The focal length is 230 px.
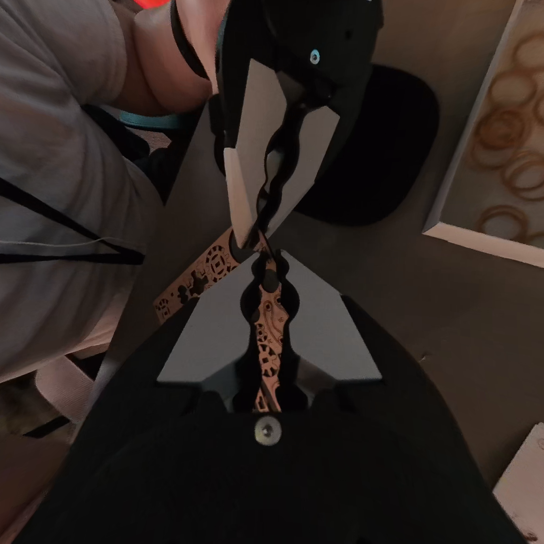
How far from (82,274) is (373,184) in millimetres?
320

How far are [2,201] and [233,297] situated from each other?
24.9 centimetres

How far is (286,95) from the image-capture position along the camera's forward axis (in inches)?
5.75

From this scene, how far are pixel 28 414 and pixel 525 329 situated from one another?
195.9 centimetres

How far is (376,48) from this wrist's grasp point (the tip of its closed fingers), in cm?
20.7

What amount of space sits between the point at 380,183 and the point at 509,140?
9.2 cm

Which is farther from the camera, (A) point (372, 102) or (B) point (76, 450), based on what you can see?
(A) point (372, 102)

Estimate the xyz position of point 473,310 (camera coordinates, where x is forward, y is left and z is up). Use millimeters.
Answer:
(168, -148, -28)

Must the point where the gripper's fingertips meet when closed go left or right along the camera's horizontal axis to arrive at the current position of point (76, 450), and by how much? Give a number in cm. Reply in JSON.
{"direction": "left", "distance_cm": 4.2}

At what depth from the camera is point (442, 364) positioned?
0.17 metres

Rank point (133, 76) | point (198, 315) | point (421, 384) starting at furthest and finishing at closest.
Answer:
point (133, 76) > point (198, 315) > point (421, 384)

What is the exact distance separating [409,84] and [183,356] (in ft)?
0.78

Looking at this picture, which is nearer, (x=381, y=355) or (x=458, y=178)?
(x=381, y=355)

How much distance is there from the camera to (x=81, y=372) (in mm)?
423

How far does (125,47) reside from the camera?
259mm

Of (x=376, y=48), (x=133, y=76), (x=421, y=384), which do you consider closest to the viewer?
(x=421, y=384)

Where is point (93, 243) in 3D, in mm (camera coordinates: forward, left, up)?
(269, 210, 33)

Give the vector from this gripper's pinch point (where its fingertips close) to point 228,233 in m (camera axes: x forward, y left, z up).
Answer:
(0.037, 0.034, 0.019)

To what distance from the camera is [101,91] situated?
10.66 inches

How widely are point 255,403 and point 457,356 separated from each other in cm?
16.9

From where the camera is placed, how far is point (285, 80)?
139mm

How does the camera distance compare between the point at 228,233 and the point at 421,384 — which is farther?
the point at 228,233

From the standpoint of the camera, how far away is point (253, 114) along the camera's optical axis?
0.397ft

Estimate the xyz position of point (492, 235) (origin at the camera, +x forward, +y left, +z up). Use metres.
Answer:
(0.165, -0.160, 0.027)

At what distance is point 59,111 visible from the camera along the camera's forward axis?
0.746 ft

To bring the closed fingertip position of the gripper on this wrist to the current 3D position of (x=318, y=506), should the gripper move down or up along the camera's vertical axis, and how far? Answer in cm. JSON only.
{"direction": "down", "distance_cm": 5.5}

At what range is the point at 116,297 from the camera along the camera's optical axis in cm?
32.8
